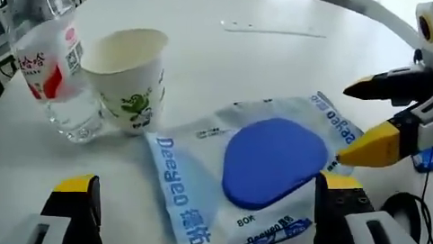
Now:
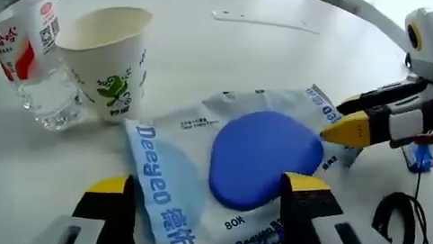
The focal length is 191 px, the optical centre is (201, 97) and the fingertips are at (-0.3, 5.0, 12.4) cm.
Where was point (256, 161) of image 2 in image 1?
[265, 165]
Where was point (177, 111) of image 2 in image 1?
[192, 122]
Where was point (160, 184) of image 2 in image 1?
[179, 188]
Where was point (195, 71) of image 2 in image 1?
[207, 83]
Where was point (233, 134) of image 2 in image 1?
[243, 141]
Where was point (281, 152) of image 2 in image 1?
[289, 156]
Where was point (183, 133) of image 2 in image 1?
[199, 142]
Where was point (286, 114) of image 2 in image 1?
[292, 120]
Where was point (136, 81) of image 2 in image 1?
[156, 97]
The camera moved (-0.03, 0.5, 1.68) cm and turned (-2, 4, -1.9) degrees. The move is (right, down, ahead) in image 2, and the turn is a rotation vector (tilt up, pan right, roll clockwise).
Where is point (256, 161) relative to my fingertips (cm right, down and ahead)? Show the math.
Same point in image 1: (265, 165)
Lens distortion: small
Without the rotation = (265, 165) rotated by (2, -4, 1.9) degrees = (248, 158)
Disparity in x = 248 − 256 = -8 px, too small to triangulate
Estimated depth ≈ 13.3 cm
Right of the camera ≈ 4.2 cm
Down from the camera ≈ 4.8 cm
Offset = (right, down, depth) − fingertips = (4.2, 4.8, 13.3) − (-0.3, 5.0, 12.4) = (4.5, -0.2, 0.9) cm
Between the fingers? maybe
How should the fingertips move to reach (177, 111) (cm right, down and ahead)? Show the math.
Same point in image 1: (192, 122)
Lens distortion: small
Without the rotation = (192, 122) rotated by (2, -4, 1.9) degrees = (178, 115)
Disparity in y = 115 − 111 = 4 px, too small to triangulate
Estimated depth ≈ 15.5 cm
Right of the camera = (x − centre x) × depth / focal length = (177 − 201) × 15.5 / 191 = -1.9 cm
Down from the camera = (y − centre y) × depth / focal length = (111 − 97) × 15.5 / 191 = 1.1 cm
Offset = (right, down, depth) − fingertips = (-1.9, 1.1, 15.5) − (-0.3, 5.0, 12.4) = (-1.6, -3.9, 3.1) cm
Between the fingers? no
